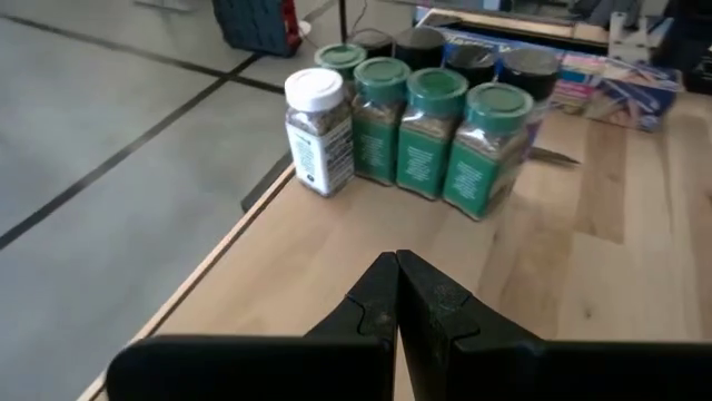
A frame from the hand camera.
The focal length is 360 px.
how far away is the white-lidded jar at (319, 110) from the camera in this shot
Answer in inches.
About 10.7 in.

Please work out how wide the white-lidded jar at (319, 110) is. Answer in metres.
My estimate is 0.053 m.

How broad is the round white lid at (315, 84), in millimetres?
About 43 mm, judging by the image.

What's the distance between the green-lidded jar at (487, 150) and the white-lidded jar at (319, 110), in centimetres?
Straight line: 12.8 cm.

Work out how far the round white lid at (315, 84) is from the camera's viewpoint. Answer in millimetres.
Approximately 274 mm.

